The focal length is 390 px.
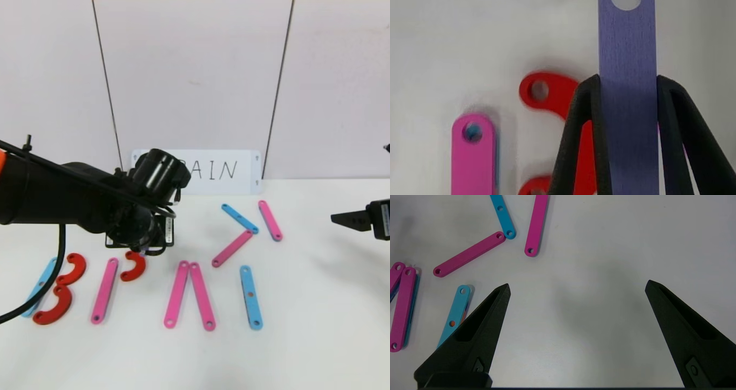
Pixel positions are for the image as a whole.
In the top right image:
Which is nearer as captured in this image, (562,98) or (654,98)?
(654,98)

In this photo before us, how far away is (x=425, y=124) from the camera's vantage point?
19.5 cm

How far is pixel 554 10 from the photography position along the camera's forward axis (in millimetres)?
185

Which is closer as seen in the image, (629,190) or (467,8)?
(629,190)

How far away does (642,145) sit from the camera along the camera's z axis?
0.404 feet

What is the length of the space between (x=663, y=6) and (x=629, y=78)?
0.072 metres

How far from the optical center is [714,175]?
89mm

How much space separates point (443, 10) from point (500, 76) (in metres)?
0.042

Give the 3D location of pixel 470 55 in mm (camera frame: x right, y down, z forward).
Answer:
(-44, -20, 191)

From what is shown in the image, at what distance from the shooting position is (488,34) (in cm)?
19.0

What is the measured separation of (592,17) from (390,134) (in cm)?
11.4

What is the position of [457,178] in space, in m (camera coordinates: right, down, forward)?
(-0.048, 0.038, 0.183)

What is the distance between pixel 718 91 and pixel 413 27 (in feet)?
0.494

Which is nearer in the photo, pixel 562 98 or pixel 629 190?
pixel 629 190

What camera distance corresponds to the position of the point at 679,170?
0.285ft

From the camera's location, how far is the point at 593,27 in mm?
183

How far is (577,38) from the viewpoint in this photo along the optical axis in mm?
184

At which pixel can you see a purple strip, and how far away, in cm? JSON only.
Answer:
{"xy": [626, 42], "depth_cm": 12.1}
